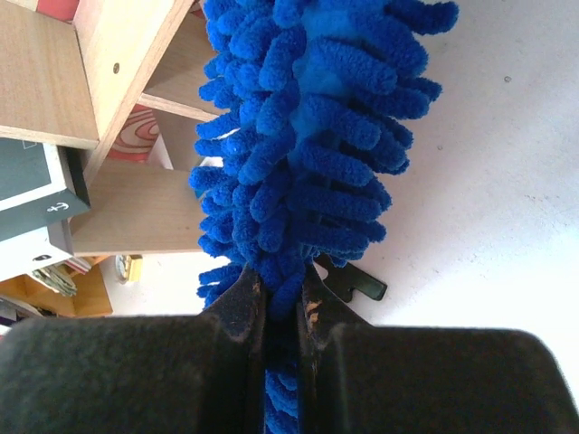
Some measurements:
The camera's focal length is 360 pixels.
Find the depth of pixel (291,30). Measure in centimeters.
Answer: approximately 10.2 centimeters
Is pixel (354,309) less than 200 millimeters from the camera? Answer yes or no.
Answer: yes
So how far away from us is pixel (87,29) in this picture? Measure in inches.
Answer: approximately 12.0 inches
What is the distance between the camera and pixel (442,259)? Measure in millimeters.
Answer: approximately 342 millimeters
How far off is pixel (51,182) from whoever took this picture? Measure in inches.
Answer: approximately 10.1 inches
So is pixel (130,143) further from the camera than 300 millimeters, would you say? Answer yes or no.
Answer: yes
